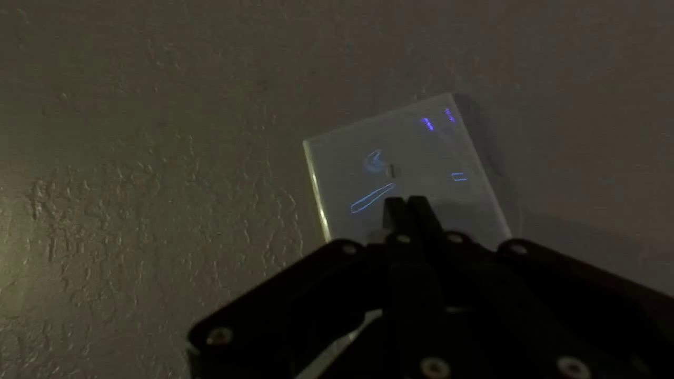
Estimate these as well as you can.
Depth to the surface at (86,120), please. No need to be exact.
Answer:
0.25 metres.
Given the surface at (327,22) and the surface at (598,30), return the one farther from the camera.
Answer:
The surface at (327,22).
Which one's nearer, the surface at (103,215) or the plate at (422,158)?
Answer:
The plate at (422,158).
